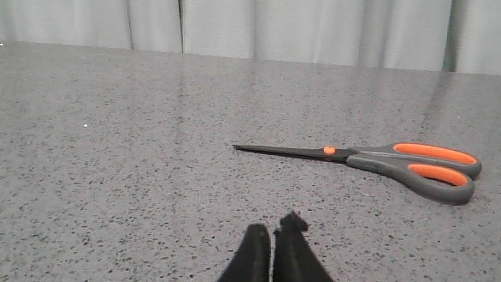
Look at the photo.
Query: How big is the sideways gap from the hand to the scissors at (441, 173), and which way? Report lengths in cm. Number only. Positive means right.
Result: 13.3
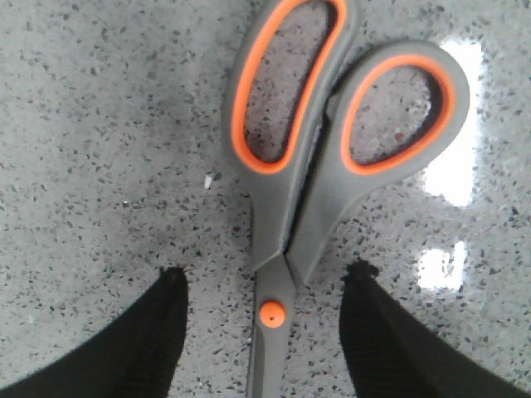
Query: How big is the sideways gap from the hand to the scissors, and which way? Report lengths in cm. Number only. Use signs: + is right.
Result: 1.4
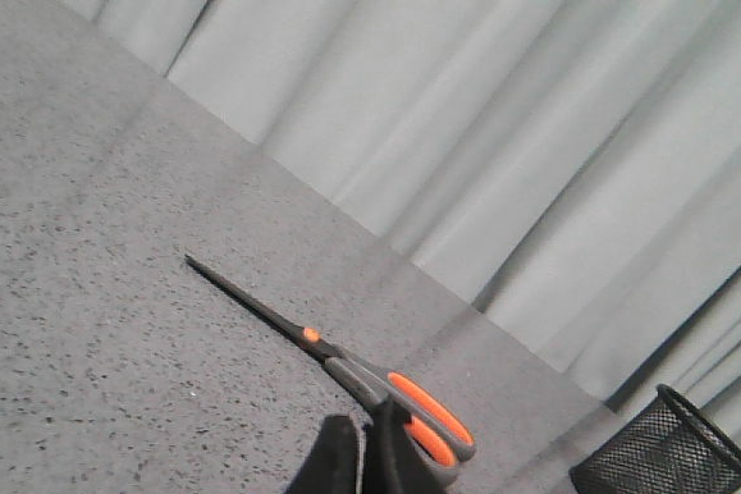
Query: How big is the sideways gap from the hand to the scissors at (442, 438), and which way? Report lengths in cm. Number only. Use signs: + is right.
Result: 4.8
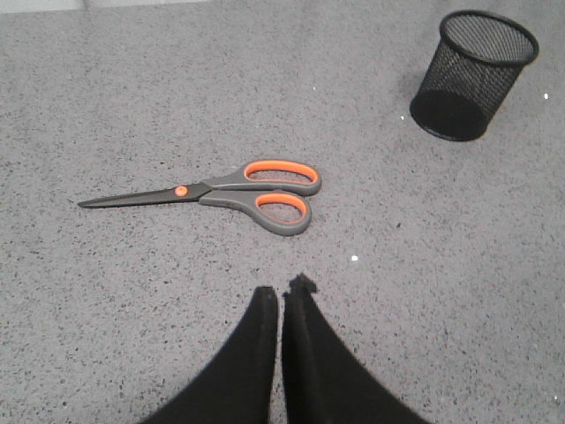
Query: How big is the sideways gap from the hand to the scissors, and which way? Report lengths in cm. Number only. Count right as positive.
Result: -2.9
